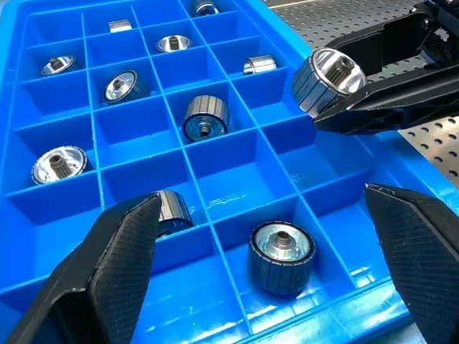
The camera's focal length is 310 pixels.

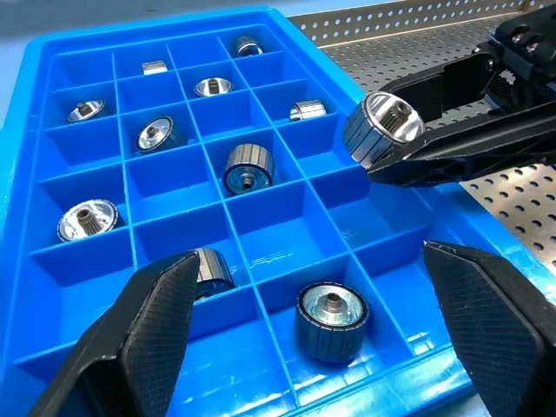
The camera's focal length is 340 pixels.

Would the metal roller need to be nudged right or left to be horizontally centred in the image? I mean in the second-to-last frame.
Left
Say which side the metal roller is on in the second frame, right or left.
Right
